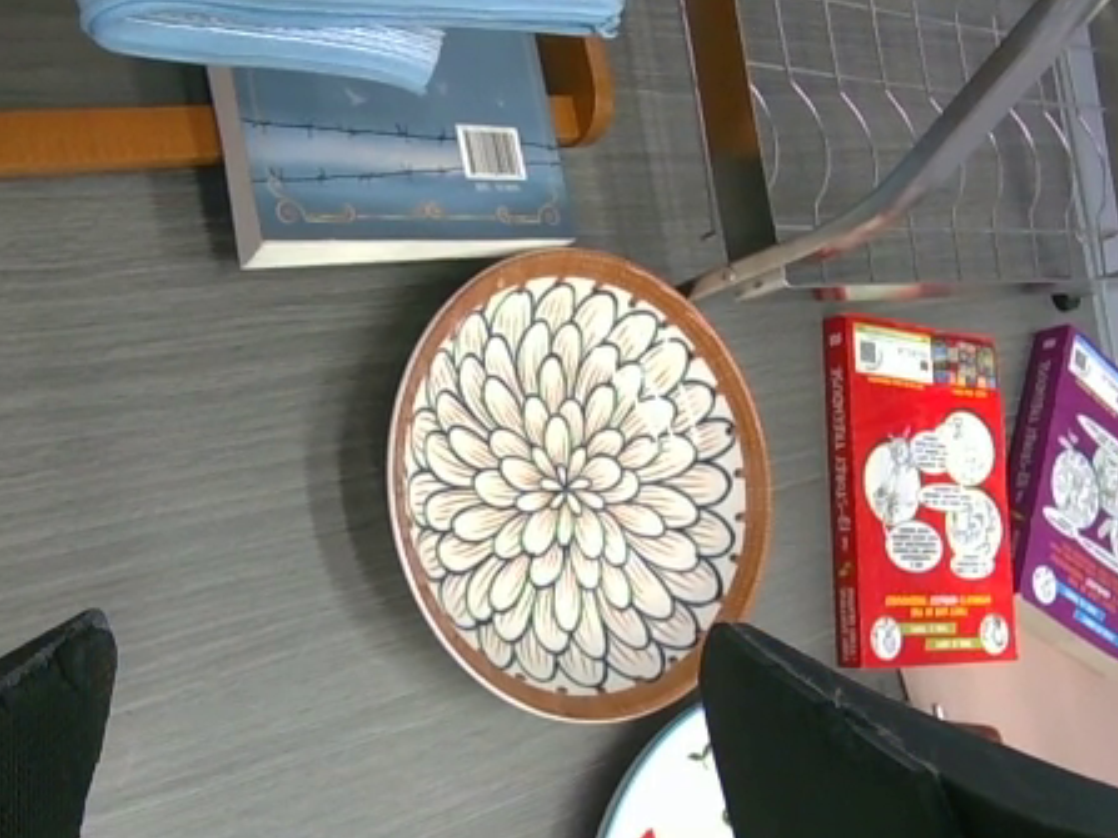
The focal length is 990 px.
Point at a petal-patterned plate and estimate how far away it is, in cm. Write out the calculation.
Location: (576, 434)
Edges: (580, 251), (580, 719)
Size in the image = 719 - 251 = 468 px
Actual size ≈ 20.3 cm
Distance = focal length * actual size / size in the image = 990 * 20.3 / 468 = 42.9 cm
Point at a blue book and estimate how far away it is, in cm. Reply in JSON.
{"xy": [348, 171], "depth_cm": 37.0}
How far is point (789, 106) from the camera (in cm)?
53.3
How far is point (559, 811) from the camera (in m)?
0.444
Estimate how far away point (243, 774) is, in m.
0.377
